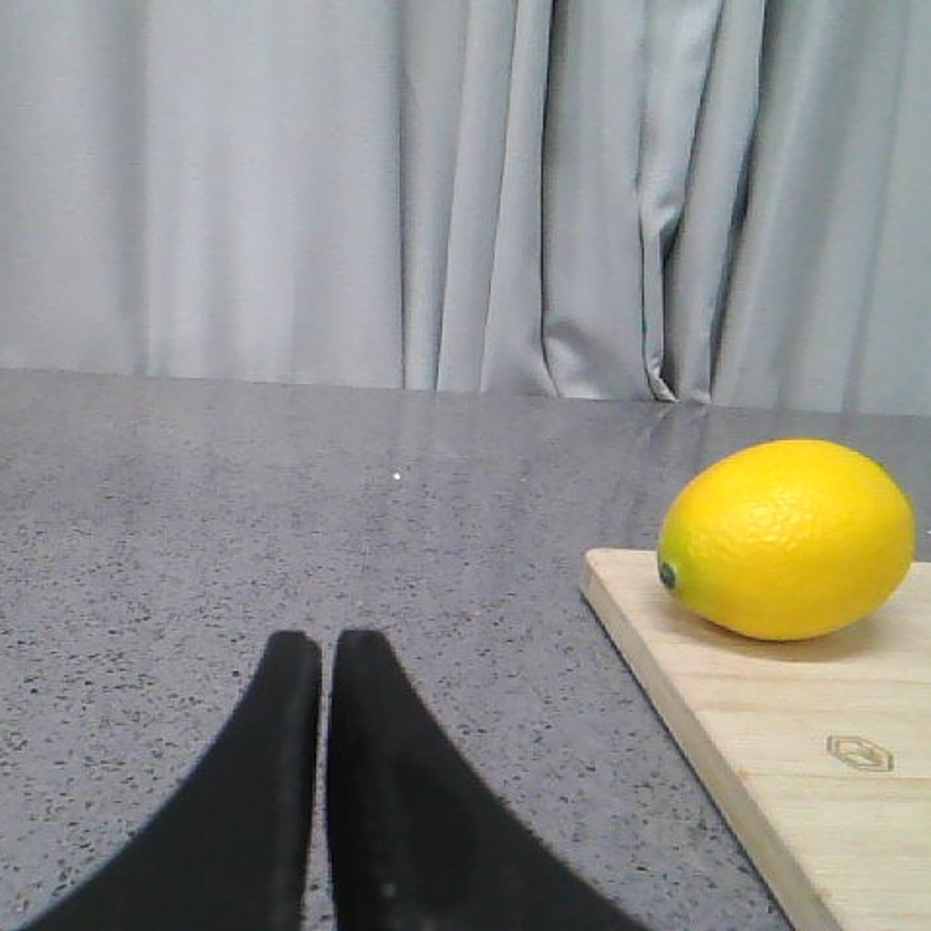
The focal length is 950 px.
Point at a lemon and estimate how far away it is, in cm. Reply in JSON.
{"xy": [788, 538], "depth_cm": 30.4}
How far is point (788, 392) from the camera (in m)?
0.75
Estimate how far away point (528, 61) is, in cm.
64.4
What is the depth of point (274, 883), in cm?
6.6
